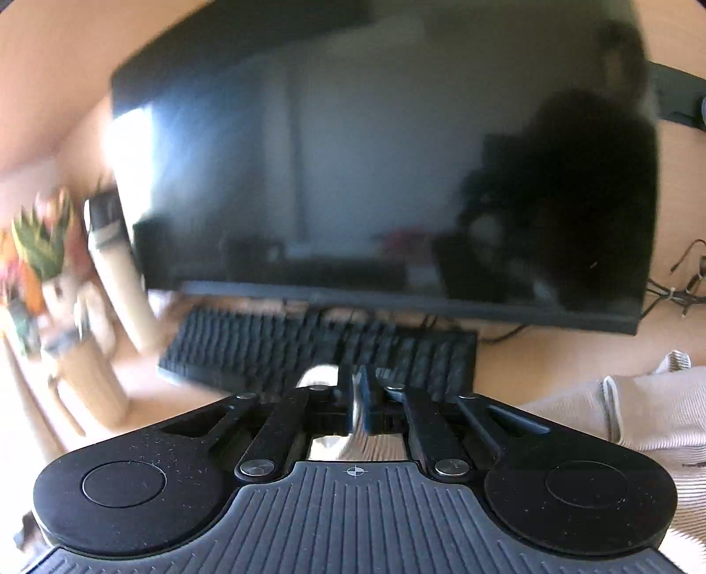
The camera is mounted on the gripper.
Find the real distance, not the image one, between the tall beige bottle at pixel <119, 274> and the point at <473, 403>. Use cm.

Approximately 55.2cm.

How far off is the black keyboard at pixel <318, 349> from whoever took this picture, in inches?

About 15.9in.

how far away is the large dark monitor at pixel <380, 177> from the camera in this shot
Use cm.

Roughly 31.6cm from the viewpoint.

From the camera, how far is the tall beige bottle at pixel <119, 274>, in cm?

43.7cm or so.

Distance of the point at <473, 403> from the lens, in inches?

The camera is 3.5in from the point at <473, 403>.

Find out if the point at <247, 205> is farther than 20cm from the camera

yes

